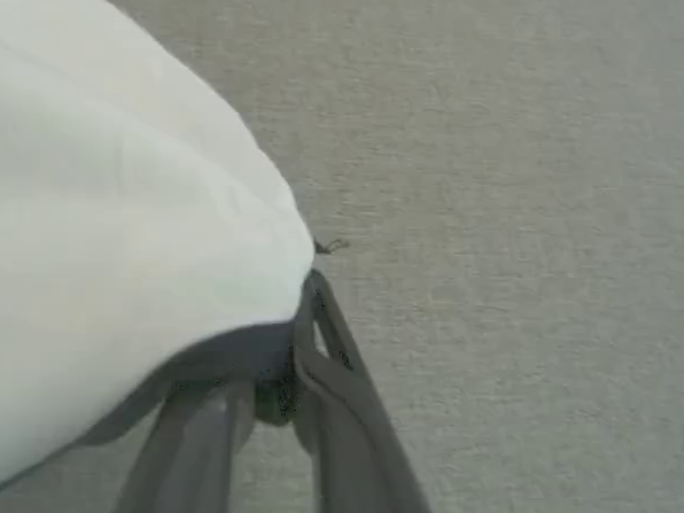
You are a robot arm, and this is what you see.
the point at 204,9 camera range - 227 millimetres.
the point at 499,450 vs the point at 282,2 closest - The point at 499,450.
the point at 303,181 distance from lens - 211 millimetres.
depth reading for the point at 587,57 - 289 millimetres.
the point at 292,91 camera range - 225 millimetres.
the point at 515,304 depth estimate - 226 millimetres.
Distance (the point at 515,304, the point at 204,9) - 171 millimetres.
